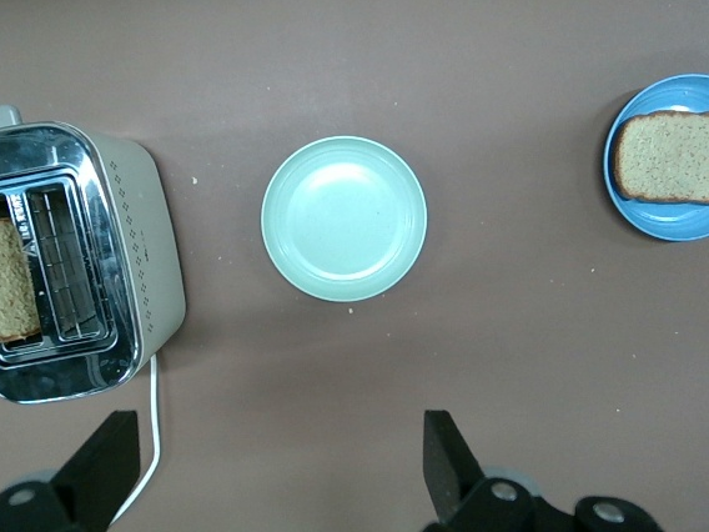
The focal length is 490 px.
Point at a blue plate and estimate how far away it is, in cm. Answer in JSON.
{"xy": [685, 91], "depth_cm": 58.7}
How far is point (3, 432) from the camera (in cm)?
62.7
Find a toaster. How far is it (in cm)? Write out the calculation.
Position in the image: (80, 194)
Edge pixels: (27, 123), (100, 390)
Apparent span = √((100 - 27)² + (390 - 123)²) = 277 px
Physical span ≈ 24.4 cm
Distance from the camera = focal length · physical span / apparent span = 490 · 24.4 / 277 = 43.2 cm
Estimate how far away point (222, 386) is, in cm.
62.4
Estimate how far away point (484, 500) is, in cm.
10.1
